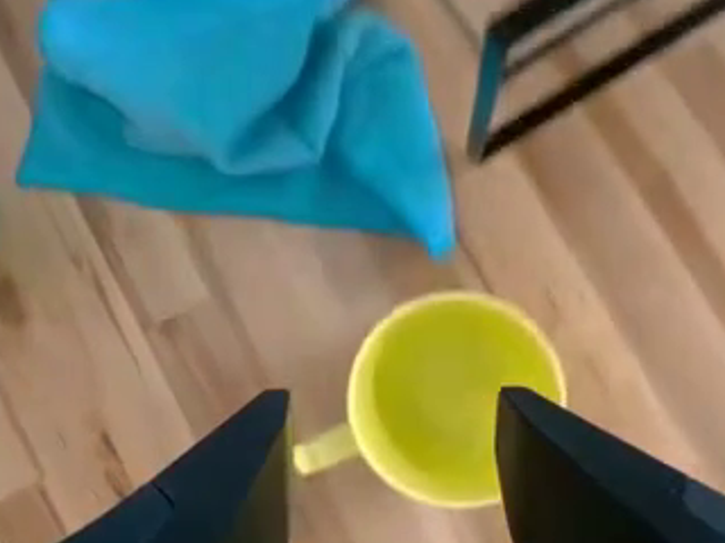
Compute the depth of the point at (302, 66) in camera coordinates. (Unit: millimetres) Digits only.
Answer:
376
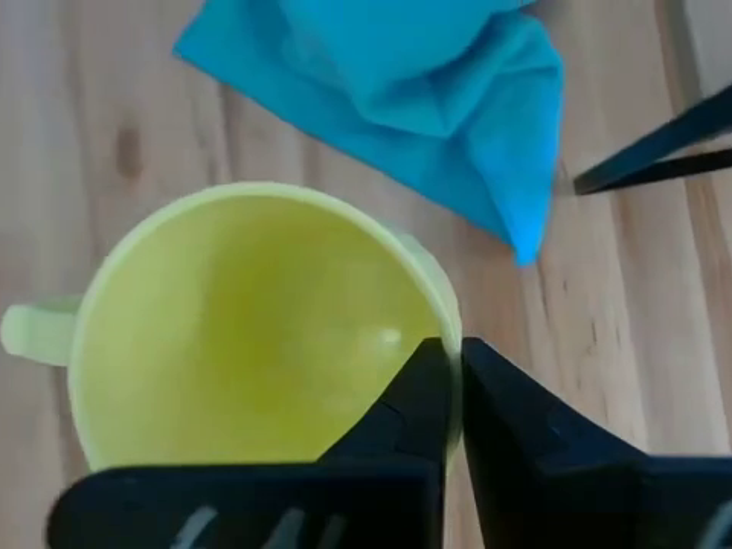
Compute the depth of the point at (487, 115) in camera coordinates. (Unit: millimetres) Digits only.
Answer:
281
